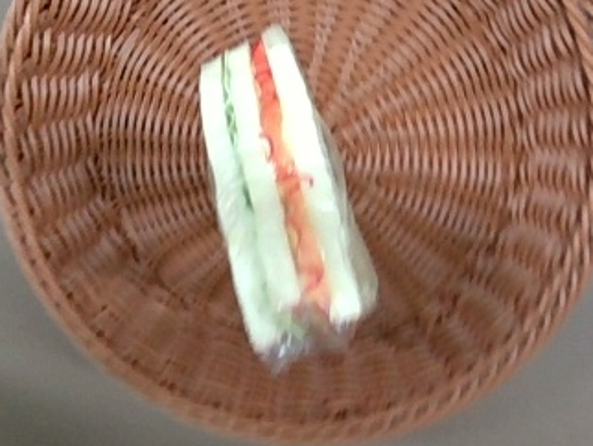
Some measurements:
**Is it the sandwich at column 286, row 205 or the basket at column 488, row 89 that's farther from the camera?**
basket

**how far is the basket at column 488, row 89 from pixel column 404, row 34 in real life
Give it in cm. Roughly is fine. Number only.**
5

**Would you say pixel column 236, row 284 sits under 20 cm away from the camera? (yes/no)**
No

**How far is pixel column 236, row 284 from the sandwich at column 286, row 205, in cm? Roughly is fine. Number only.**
4

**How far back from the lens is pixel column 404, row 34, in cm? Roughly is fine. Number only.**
36

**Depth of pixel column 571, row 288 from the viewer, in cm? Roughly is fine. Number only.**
34

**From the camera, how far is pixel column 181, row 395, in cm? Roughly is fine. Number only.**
37

